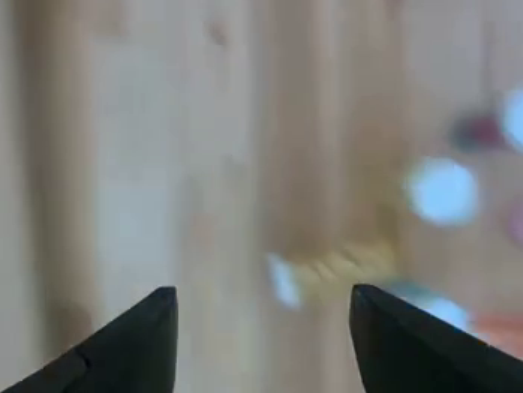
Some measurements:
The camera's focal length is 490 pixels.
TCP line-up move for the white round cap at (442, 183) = right 0.086 m and up 0.000 m
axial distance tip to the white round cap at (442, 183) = 0.106 m
